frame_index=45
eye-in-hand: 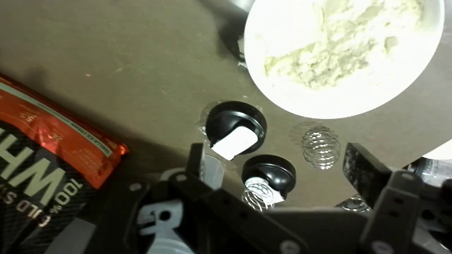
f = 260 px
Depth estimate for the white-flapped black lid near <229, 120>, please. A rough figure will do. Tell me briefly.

37cm from the camera.

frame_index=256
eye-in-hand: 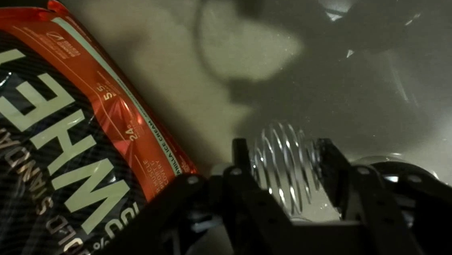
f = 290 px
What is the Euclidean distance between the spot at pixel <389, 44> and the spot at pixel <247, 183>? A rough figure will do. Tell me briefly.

21cm or so.

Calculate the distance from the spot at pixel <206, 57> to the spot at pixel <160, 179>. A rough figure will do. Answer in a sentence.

That's roughly 15cm.

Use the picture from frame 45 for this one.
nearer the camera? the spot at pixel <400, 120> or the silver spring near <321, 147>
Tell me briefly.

the spot at pixel <400, 120>

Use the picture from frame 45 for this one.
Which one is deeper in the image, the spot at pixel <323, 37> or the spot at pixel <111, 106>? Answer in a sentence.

The spot at pixel <111, 106> is farther.

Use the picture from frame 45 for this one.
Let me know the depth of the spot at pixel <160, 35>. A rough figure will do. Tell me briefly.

Approximately 34cm.

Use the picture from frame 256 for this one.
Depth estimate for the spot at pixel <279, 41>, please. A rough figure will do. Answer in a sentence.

I'd say 28cm.

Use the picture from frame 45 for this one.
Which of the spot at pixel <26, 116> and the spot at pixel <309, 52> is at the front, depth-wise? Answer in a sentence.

The spot at pixel <309, 52> is nearer the lens.

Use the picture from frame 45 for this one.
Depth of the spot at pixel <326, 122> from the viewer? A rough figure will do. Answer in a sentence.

I'd estimate 37cm.

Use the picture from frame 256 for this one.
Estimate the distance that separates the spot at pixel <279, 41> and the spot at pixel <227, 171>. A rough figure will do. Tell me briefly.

roughly 19cm

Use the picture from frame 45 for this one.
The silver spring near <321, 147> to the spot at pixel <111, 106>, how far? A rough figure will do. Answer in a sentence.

I get 35cm.

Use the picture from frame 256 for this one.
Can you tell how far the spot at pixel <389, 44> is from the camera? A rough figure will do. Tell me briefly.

Approximately 25cm.

